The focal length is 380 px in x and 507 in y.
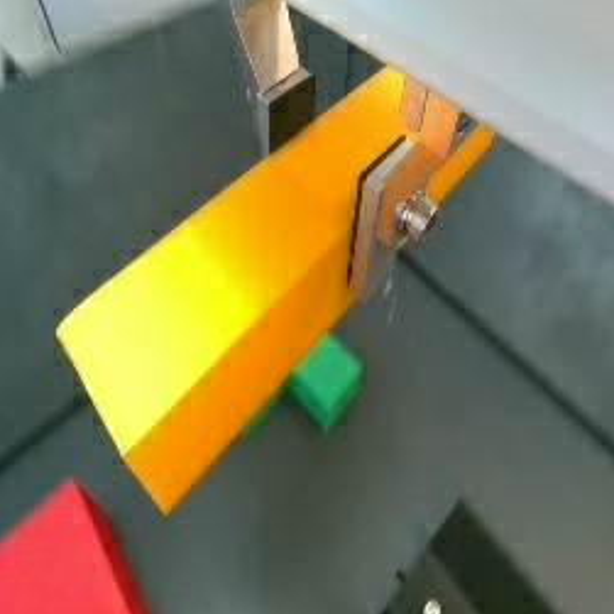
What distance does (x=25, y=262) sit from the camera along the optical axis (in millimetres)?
322

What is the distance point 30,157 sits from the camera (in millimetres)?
322

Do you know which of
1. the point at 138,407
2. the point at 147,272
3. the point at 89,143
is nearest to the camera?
the point at 138,407

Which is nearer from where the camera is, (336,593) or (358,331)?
(336,593)

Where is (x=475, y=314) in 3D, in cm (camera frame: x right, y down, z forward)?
(17.8, 0.6, 40.5)

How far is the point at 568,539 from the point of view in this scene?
0.305 m

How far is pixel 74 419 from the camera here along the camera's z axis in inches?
13.62

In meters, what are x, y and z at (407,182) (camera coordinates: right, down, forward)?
(0.031, -0.029, 0.120)

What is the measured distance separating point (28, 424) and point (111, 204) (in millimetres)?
163

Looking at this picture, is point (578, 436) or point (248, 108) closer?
point (578, 436)

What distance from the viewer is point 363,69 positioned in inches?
18.41

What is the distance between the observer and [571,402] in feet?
1.166

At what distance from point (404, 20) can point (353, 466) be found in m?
0.302

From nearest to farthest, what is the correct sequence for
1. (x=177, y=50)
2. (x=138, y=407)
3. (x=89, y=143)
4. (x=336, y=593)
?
(x=138, y=407), (x=336, y=593), (x=89, y=143), (x=177, y=50)

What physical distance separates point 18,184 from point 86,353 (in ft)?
0.963

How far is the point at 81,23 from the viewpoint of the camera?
66.8cm

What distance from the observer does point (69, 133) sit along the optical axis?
13.27 inches

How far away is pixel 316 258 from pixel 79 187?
30.9cm

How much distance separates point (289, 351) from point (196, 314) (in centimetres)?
3.8

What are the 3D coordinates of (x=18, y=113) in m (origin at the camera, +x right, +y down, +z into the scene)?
(-0.243, -0.122, 0.316)

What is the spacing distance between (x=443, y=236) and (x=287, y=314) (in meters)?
0.342

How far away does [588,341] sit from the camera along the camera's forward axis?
34.9 cm

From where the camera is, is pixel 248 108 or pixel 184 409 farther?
pixel 248 108
